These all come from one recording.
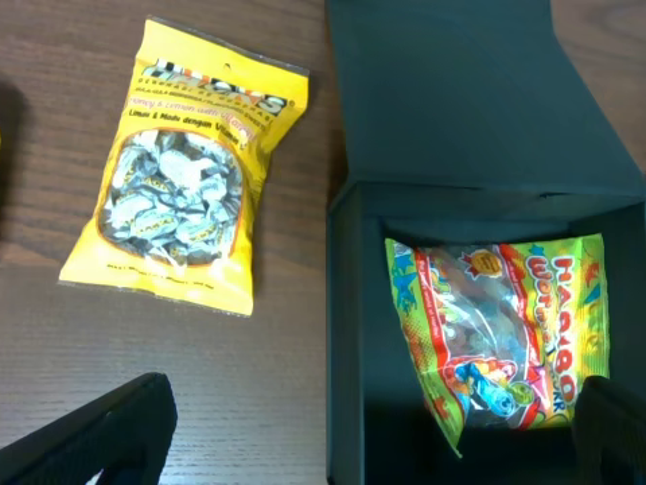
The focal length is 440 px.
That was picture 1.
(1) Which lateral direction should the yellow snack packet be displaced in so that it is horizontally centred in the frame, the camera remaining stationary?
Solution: right
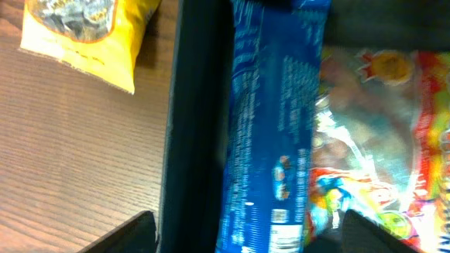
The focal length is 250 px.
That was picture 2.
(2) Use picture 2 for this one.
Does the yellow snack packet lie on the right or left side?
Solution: left
